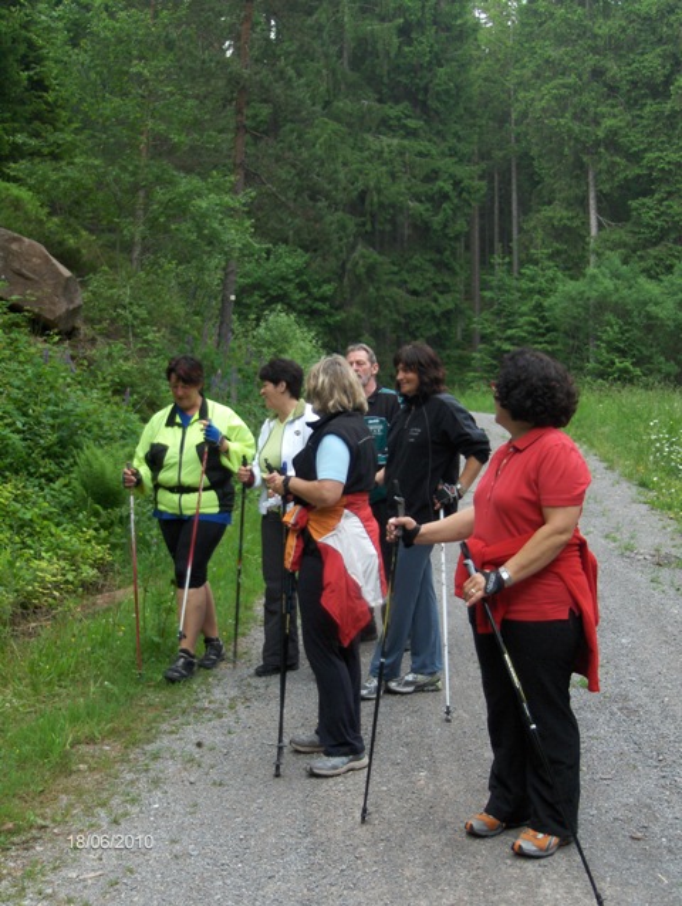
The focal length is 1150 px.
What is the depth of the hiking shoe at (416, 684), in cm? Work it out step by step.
Edge pixels: (384, 687), (441, 680)
Physical size across the line of sight ≈ 26.9 cm
Size in pixels = sqrt((441 - 384)^2 + (687 - 680)^2) = 57 px
Depth = focal length * physical size / size in pixels = 1150 * 26.9 / 57 = 542.7 cm
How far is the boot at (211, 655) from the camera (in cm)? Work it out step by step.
Edge pixels: (211, 637), (211, 669)
Physical size across the line of sight ≈ 17.5 cm
Size in pixels = 669 - 637 = 32 px
Depth = focal length * physical size / size in pixels = 1150 * 17.5 / 32 = 628.9 cm
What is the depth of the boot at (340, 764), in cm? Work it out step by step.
Edge pixels: (308, 766), (366, 766)
Physical size across the line of sight ≈ 23.5 cm
Size in pixels = 366 - 308 = 58 px
Depth = focal length * physical size / size in pixels = 1150 * 23.5 / 58 = 465.9 cm
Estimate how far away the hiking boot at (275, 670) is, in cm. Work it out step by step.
Edge pixels: (254, 671), (297, 668)
Physical size across the line of sight ≈ 21.6 cm
Size in pixels = sqrt((297 - 254)^2 + (671 - 668)^2) = 43 px
Depth = focal length * physical size / size in pixels = 1150 * 21.6 / 43 = 577.7 cm
